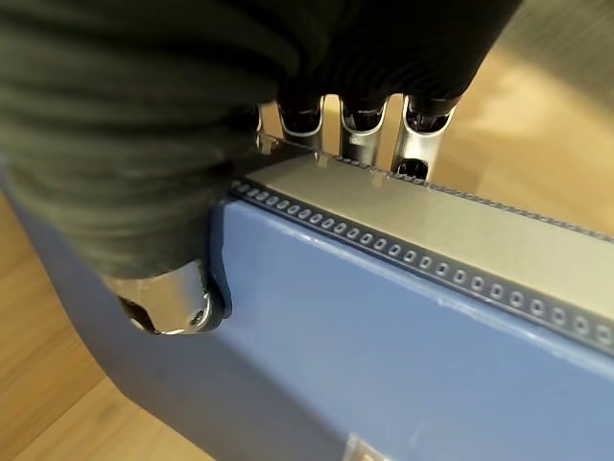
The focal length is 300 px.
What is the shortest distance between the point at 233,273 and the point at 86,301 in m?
0.169

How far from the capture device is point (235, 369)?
0.126 m

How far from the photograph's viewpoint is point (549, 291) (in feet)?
0.200

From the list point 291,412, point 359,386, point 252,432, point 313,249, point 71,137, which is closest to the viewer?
point 71,137

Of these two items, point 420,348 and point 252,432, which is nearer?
point 420,348

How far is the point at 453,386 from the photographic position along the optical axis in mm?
74

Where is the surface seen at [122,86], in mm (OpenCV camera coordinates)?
(-26, -24, 46)

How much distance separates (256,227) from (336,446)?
100 millimetres

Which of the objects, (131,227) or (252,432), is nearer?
(131,227)

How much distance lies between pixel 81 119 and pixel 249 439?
0.176 m

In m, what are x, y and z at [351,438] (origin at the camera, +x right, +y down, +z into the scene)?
(0.022, 0.071, 0.112)

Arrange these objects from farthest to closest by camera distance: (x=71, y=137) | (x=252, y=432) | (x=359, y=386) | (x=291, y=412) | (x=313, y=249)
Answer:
(x=252, y=432) > (x=291, y=412) > (x=359, y=386) > (x=313, y=249) > (x=71, y=137)

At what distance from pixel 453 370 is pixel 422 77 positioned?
7.3 cm

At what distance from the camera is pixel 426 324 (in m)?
0.067

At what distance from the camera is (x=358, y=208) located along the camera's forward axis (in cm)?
7.6

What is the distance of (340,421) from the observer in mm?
108

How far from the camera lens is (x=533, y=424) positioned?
6.9 centimetres

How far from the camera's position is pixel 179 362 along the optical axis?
0.153 m

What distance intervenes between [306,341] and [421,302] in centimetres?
3.9

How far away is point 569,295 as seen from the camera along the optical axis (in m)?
0.061

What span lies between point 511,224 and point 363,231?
3.6 centimetres

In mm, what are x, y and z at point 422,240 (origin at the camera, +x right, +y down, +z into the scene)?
(30, -1, 69)

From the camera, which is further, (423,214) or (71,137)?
(423,214)
